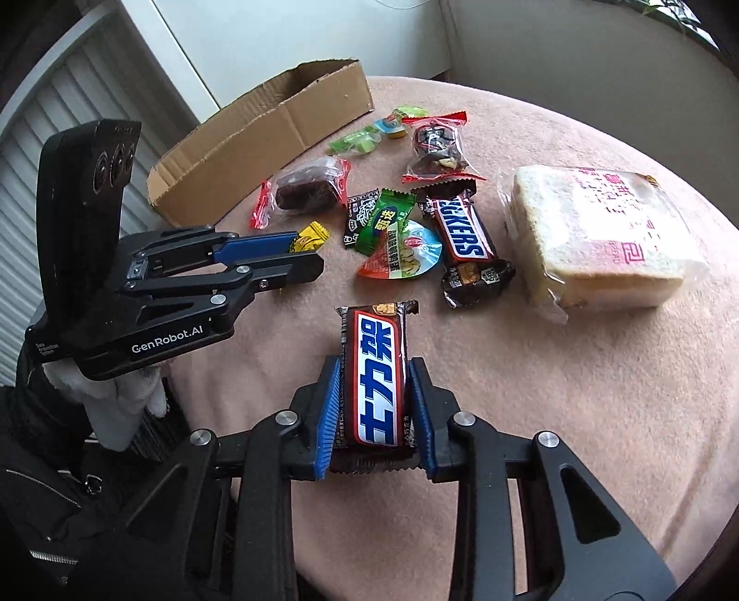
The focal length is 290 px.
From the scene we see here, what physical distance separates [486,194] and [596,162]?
0.114m

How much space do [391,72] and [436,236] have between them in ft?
1.919

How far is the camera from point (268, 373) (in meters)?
0.151

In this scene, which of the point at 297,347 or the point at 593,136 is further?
the point at 593,136

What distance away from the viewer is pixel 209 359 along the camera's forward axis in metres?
0.167

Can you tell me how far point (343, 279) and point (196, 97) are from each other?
38.8 cm

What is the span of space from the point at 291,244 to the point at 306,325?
53 millimetres

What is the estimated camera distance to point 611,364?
0.334 ft

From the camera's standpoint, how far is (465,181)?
6.41 inches

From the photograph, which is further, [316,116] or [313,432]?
[316,116]

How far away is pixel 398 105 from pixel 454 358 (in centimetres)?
27.8

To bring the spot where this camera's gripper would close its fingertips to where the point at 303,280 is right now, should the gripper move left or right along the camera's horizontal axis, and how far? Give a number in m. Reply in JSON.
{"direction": "left", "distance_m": 0.040}

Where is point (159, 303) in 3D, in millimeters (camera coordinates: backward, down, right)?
(-96, 5, -90)

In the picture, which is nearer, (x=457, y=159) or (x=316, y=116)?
(x=457, y=159)

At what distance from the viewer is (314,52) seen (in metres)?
0.370

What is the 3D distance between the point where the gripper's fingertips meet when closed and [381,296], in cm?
4.4

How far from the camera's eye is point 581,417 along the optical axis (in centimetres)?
9.6

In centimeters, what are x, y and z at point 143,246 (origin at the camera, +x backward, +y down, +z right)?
(-13.5, -2.9, -14.3)

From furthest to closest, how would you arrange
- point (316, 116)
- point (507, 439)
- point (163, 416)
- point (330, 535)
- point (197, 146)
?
point (197, 146) → point (316, 116) → point (163, 416) → point (330, 535) → point (507, 439)

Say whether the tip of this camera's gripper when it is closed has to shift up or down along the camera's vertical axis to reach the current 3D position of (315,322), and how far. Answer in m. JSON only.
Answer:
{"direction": "up", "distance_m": 0.019}

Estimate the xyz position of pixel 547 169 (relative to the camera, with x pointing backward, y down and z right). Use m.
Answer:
(-0.132, -0.072, 0.103)

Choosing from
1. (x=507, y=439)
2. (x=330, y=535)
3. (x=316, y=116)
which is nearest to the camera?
(x=507, y=439)

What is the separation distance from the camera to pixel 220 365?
162mm

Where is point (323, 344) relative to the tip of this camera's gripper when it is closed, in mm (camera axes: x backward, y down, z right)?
(-22, -8, -27)

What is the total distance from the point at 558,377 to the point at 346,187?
0.179 meters

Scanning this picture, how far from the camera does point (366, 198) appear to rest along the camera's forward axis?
19.0 cm

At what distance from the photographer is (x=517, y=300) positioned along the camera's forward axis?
0.440ft
